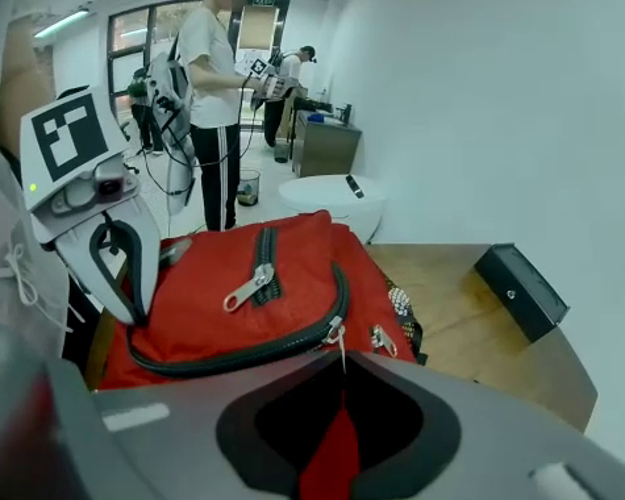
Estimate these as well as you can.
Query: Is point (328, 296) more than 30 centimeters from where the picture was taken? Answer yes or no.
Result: no
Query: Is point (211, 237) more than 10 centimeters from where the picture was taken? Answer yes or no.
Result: yes
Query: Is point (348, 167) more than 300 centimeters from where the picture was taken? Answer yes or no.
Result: no
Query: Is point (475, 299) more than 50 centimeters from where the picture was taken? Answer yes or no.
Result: no
